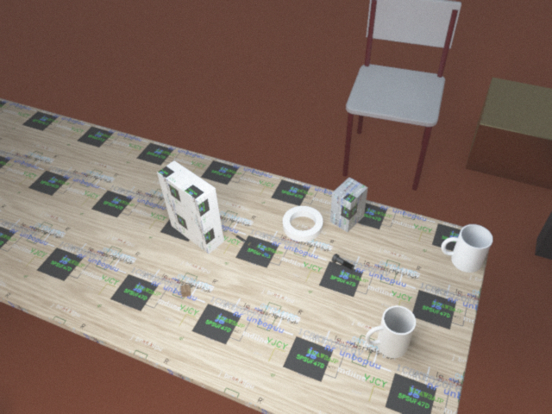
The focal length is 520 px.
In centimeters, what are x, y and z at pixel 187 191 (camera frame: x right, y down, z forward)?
(-22.2, -4.0, 129.8)

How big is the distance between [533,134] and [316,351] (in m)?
1.917

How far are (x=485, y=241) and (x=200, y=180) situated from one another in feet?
2.483

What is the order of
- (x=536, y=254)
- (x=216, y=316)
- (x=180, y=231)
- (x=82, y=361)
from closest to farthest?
(x=216, y=316) → (x=180, y=231) → (x=82, y=361) → (x=536, y=254)

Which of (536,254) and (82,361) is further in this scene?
(536,254)

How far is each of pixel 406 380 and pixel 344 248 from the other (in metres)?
0.395

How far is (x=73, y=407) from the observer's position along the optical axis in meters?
2.028

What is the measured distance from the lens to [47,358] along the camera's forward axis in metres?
2.172

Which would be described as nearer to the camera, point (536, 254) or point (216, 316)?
point (216, 316)

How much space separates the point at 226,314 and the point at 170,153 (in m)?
0.657

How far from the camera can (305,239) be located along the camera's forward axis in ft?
4.748

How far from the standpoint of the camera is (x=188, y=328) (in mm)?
1280

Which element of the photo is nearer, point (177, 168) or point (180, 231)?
point (177, 168)

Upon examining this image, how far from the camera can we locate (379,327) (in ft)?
3.802

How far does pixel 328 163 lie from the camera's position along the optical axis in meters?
2.928

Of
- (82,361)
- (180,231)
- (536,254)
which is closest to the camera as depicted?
(180,231)

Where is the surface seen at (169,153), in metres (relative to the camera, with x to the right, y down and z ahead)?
(-0.355, -0.180, 1.725)

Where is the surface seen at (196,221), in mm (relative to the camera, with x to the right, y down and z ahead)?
(-209, 37, 1357)

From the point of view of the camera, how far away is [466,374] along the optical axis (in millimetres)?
2070

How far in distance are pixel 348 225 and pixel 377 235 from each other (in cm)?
9.0

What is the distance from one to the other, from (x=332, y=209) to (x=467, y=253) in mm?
374

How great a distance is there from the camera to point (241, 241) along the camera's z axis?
1457 mm

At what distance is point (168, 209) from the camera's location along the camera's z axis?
4.744ft
